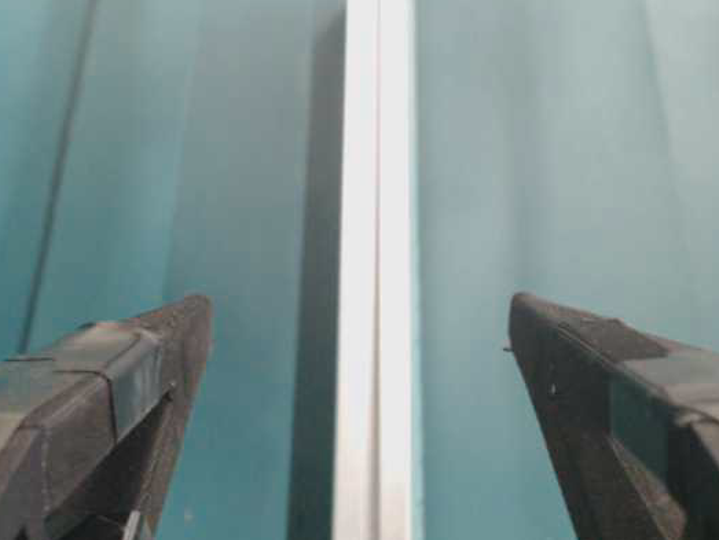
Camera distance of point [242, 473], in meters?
approx. 0.404 meters
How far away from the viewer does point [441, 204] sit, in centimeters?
approx. 47.5 centimeters
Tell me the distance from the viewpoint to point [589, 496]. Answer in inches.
approx. 5.2 inches
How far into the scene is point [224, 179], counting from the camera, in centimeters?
approx. 48.2 centimeters
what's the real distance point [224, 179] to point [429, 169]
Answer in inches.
approx. 4.5 inches
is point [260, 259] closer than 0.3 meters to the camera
no
